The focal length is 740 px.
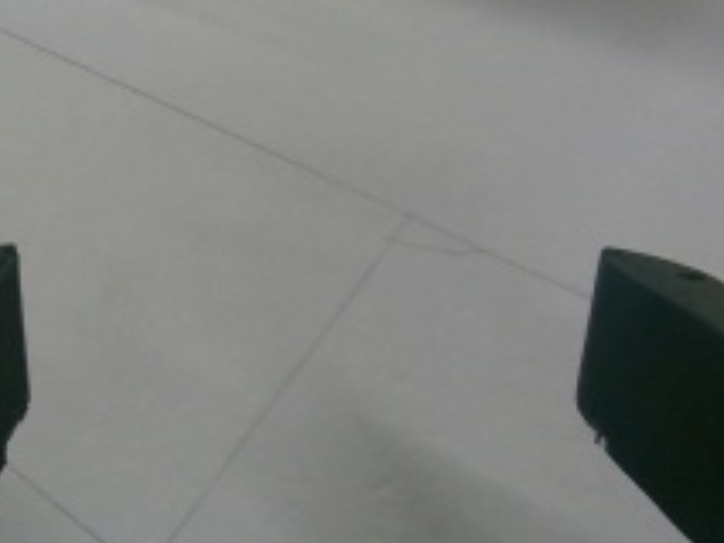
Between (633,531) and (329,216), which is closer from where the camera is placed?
(633,531)

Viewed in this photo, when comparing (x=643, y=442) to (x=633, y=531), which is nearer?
(x=643, y=442)

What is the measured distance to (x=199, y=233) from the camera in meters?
0.170

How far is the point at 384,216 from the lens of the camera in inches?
6.85

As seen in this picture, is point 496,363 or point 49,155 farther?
point 49,155

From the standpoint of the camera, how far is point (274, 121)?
0.190m

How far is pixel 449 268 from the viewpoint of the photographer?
167 millimetres

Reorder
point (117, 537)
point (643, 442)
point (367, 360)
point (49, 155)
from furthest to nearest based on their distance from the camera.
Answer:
point (49, 155) > point (367, 360) > point (117, 537) > point (643, 442)

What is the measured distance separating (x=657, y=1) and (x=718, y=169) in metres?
0.059

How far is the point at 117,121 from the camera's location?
18.9cm

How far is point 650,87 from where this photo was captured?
0.652ft

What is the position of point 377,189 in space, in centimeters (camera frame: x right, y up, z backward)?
(0.3, 1.9, -17.8)

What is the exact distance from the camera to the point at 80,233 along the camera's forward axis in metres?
0.169

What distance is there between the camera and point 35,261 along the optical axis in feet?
0.539

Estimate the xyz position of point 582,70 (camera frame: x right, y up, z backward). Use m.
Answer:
(0.056, 0.052, -0.202)

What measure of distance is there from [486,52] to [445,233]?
61mm

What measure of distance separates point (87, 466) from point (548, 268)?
0.105m

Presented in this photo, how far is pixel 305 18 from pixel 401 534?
0.469 ft

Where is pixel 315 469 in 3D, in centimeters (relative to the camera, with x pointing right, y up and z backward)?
(-0.9, -3.7, -14.1)

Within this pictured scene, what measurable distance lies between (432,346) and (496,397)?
0.016m

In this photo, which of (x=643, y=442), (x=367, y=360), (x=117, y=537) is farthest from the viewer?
(x=367, y=360)

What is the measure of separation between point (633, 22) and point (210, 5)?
11.7 cm

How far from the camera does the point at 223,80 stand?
0.647 feet
